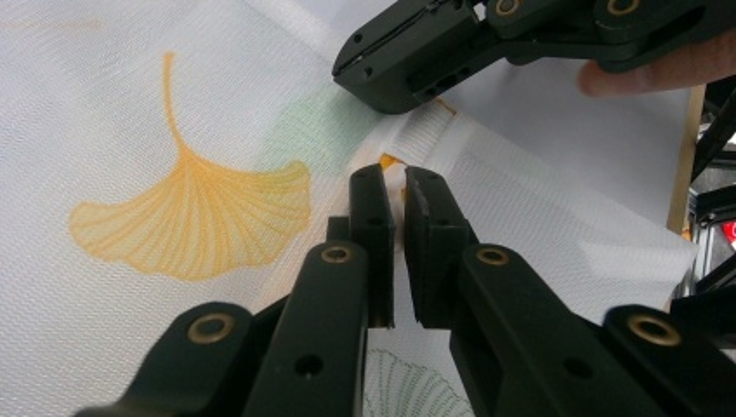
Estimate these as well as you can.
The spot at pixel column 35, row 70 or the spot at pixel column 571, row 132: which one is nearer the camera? the spot at pixel column 35, row 70
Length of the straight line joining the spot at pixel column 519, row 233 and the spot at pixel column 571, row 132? approx. 56 millimeters
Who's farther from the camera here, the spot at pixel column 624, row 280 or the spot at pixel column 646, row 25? the spot at pixel column 624, row 280
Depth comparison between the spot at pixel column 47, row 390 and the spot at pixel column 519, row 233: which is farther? the spot at pixel column 519, row 233
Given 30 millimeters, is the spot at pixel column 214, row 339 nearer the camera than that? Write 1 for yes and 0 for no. 0
